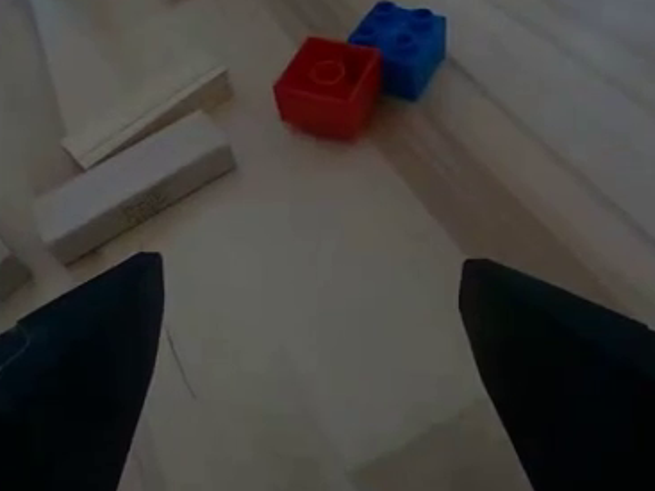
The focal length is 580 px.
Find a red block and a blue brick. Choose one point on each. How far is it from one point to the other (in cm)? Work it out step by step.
Red block: at (327, 86), depth ≈ 21.9 cm
Blue brick: at (404, 31), depth ≈ 23.0 cm
Gap across the image ≈ 4.0 cm
Depth gap = 23.0 − 21.9 = 1.1 cm
Straight-line distance = √(gap across the image² + depth gap²) = √(4.0² + 1.1²) = 4.1 cm
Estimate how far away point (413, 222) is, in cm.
19.8
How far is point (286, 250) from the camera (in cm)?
20.1
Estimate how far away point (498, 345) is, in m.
0.092
